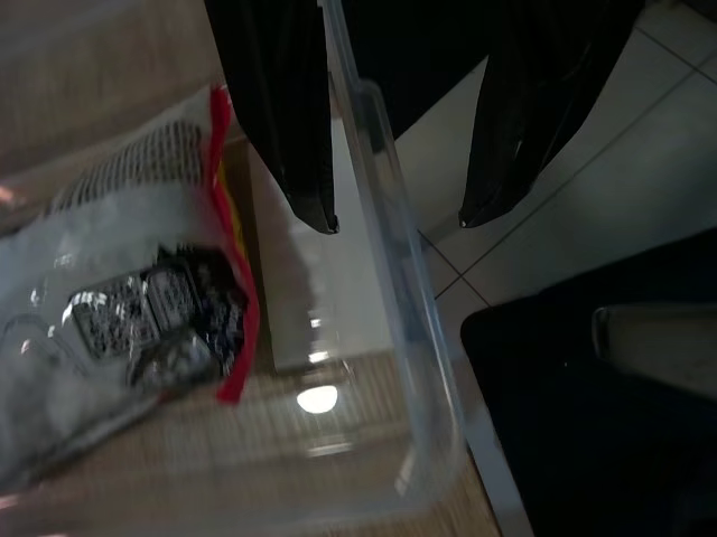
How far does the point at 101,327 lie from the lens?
0.111 metres

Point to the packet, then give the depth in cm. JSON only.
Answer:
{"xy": [136, 291], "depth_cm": 11.0}

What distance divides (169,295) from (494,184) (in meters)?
0.078

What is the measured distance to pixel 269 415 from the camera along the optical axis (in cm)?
14.5

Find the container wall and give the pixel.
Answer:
(433, 368)

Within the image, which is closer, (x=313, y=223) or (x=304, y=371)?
(x=313, y=223)

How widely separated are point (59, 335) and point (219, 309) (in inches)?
1.77

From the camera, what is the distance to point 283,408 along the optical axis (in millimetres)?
145

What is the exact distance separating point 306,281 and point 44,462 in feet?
0.283

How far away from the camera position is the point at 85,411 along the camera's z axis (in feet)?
0.386

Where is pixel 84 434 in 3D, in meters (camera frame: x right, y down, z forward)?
(-0.073, 0.045, 0.120)

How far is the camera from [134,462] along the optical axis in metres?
0.137

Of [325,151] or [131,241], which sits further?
[131,241]

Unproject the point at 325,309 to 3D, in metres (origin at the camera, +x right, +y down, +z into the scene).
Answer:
(-0.010, 0.014, 0.142)

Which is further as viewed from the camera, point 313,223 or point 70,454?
point 70,454

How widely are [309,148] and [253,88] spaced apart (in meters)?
0.012

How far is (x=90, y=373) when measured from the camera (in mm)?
115

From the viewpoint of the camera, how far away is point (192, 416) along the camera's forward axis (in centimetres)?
14.6

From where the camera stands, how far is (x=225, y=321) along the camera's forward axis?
10.8cm
